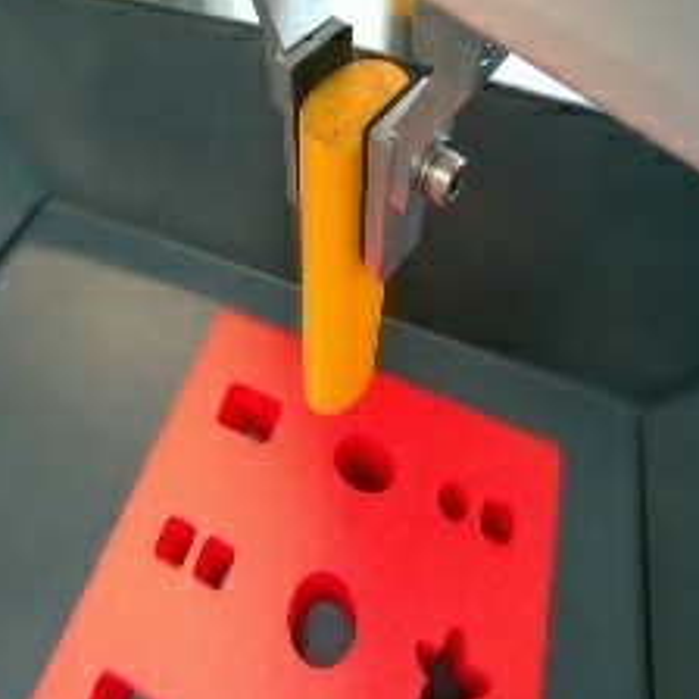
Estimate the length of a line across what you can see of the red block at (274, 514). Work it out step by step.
Physical size ≈ 24.4 cm
Edges: (123, 514), (553, 514)
Apparent size = 553 - 123 = 430 px
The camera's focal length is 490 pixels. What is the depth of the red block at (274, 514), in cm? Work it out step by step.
Distance from the camera = focal length · physical size / apparent size = 490 · 24.4 / 430 = 27.8 cm
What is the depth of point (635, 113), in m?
0.065
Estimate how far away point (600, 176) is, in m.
0.295
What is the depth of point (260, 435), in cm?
34.6
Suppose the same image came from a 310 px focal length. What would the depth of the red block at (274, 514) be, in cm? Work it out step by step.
Distance from the camera = focal length · physical size / apparent size = 310 · 24.4 / 430 = 17.6 cm
